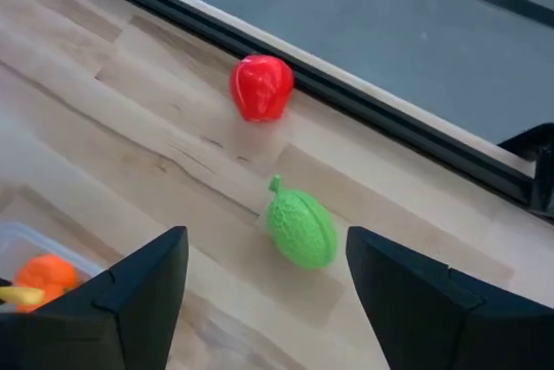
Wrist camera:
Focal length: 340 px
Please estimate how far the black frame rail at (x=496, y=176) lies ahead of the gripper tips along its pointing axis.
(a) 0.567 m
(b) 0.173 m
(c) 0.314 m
b
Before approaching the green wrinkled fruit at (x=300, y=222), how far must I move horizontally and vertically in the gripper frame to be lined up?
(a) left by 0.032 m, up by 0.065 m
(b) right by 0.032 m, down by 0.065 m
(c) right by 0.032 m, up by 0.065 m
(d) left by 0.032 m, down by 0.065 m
b
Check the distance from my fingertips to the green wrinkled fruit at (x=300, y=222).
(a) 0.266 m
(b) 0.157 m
b
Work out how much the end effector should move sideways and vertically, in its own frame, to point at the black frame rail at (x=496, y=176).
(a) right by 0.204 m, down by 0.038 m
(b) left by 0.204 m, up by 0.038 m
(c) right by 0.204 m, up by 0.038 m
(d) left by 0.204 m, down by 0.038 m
a
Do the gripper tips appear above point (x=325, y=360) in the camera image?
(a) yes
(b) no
a
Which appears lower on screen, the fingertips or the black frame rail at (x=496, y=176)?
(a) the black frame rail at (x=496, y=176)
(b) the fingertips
b
